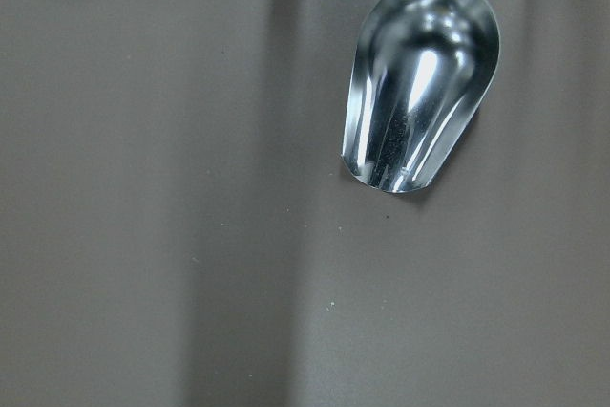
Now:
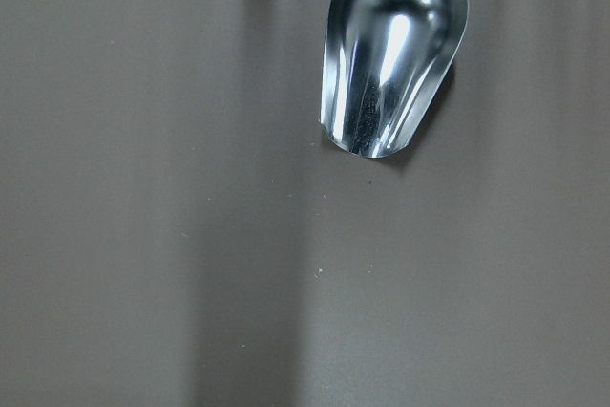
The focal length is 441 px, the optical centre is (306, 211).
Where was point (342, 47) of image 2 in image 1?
[369, 77]
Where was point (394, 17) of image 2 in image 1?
[422, 52]
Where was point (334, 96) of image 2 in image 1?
[358, 126]
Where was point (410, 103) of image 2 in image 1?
[435, 140]
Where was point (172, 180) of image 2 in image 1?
[184, 202]
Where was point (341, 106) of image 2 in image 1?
[364, 137]
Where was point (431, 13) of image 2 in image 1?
[460, 51]
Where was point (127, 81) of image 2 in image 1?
[143, 98]
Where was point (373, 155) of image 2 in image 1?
[394, 189]
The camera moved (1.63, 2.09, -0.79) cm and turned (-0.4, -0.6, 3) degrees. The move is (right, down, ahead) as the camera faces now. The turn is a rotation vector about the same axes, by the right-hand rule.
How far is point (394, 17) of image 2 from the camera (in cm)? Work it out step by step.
Match in image 1: (422, 52)
Lens distortion: small
With the camera's turn undone = (422, 52) rotated by (0.4, 0.6, -3) degrees = (419, 42)
Disparity in x = 419 − 394 = 25 px
Pixels from centre = 419 − 306 = 113 px
Depth = (focal length × move right − pixels from centre × move ahead) ÷ disparity = (441 × 1.63 − 113 × (-0.79)) ÷ 25 = (718.83 − (-89.27)) ÷ 25 = 808.1 ÷ 25 = 32.3 cm
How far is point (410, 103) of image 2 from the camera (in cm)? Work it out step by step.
Match in image 1: (435, 140)
Lens distortion: small
With the camera's turn undone = (435, 140) rotated by (0.4, 0.6, -3) degrees = (436, 130)
Disparity in y = 130 − 103 = 27 px
Pixels from centre = 130 − 211 = -81 px
Depth = (focal length × move down − pixels from centre × move ahead) ÷ disparity = (441 × 2.09 − (-81) × (-0.79)) ÷ 27 = (921.69 − 63.99) ÷ 27 = 857.7 ÷ 27 = 31.8 cm
